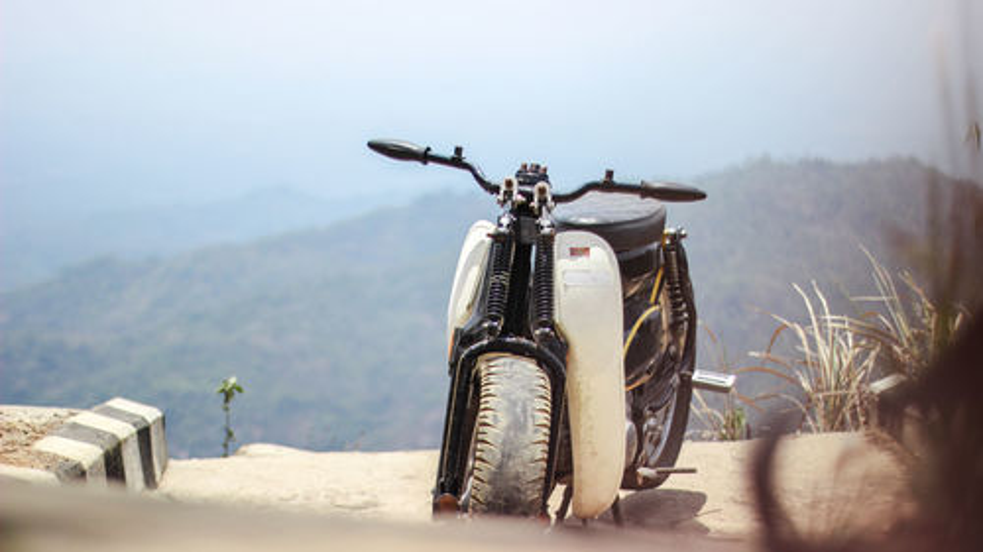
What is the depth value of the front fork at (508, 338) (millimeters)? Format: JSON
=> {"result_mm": 2754}
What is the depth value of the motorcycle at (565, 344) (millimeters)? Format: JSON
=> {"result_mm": 2821}
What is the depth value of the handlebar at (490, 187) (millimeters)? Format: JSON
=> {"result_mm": 2992}
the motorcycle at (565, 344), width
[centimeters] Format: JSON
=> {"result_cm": 70.4}
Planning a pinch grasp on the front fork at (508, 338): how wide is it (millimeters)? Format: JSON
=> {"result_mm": 229}
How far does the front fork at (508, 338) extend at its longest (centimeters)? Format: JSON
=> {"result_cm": 64.9}
